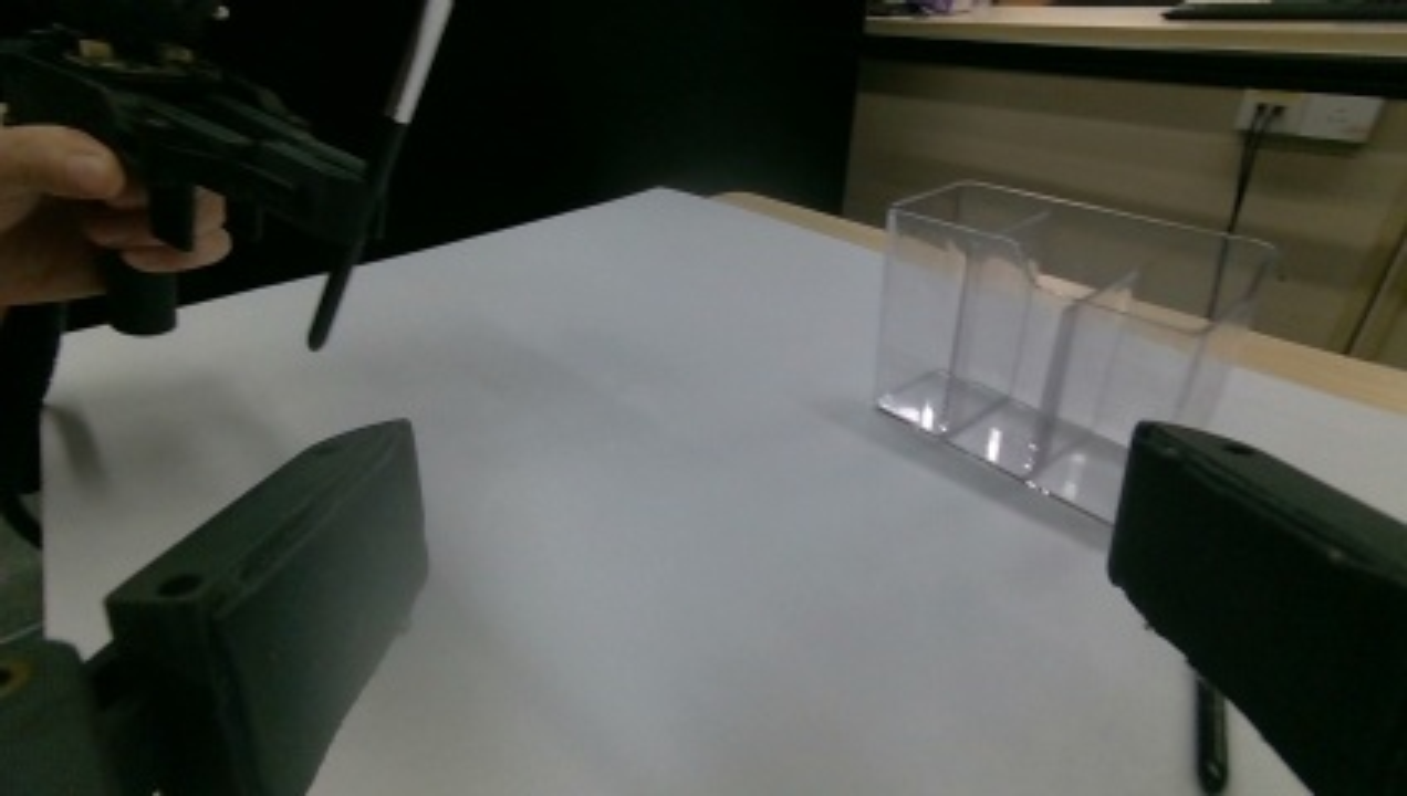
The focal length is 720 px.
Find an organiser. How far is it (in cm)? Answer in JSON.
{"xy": [1066, 306], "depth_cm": 25.7}
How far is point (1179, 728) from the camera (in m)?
0.206
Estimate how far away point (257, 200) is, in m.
0.240
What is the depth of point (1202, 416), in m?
0.270
